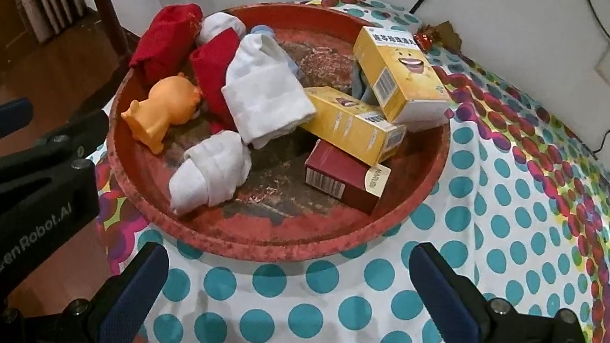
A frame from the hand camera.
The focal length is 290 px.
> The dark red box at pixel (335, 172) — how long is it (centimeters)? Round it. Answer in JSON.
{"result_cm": 6}
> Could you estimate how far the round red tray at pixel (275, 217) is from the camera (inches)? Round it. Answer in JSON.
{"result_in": 9}
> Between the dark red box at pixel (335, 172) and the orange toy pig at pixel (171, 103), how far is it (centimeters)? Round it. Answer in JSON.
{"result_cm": 16}
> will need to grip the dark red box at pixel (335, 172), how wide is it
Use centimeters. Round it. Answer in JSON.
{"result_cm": 3}
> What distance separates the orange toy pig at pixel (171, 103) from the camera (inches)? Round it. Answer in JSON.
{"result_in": 9}
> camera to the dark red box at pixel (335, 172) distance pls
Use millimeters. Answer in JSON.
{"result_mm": 210}
